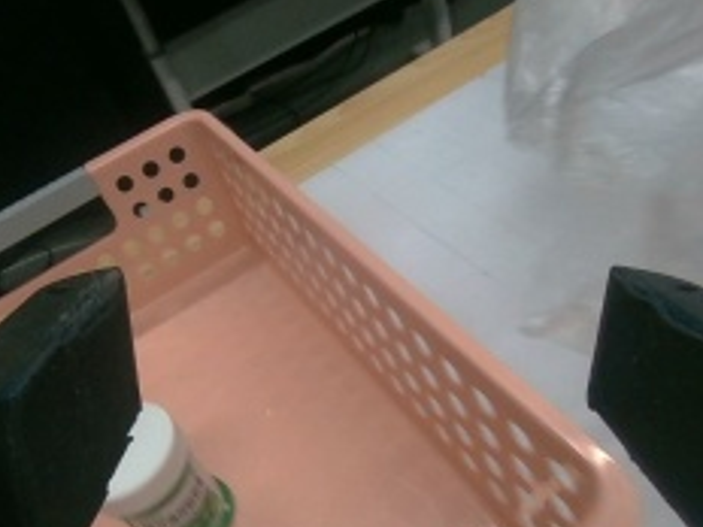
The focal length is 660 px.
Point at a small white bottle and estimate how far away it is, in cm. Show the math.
Position in the image: (171, 501)
Edges: (131, 525), (193, 463)
Span in the image = sqrt((193 - 131)^2 + (525 - 463)^2) = 88 px
True span: about 2.9 cm
Distance = focal length * true span / span in the image = 660 * 2.9 / 88 = 21.8 cm
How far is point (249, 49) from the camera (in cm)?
160.4
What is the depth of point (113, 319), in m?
0.098
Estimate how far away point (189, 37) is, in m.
1.522
